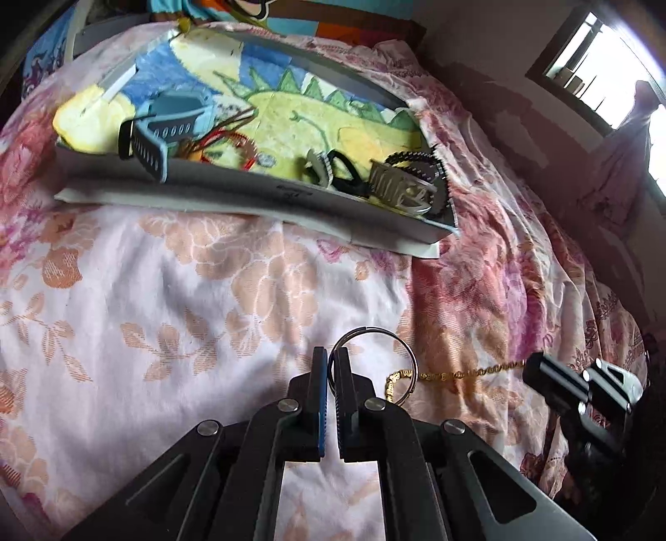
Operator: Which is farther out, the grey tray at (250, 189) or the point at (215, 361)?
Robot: the grey tray at (250, 189)
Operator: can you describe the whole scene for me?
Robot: a black gripper is holding a thin metal ring over a pink floral cloth. behind it is a shallow grey tray with a colourful cartoon-like picture inside, holding a blue strap-like item, bracelets and a hair claw clip. a gold chain hangs from another dark gripper on the right, and there's a bright window in the upper right.
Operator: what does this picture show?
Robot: a robot-style gripper holding a thin ring bangle above a floral cloth, with a tray of accessories behind it and a gold chain off to the right.
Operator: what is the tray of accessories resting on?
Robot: the pink floral cloth
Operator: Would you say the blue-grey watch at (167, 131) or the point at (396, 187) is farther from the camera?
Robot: the point at (396, 187)
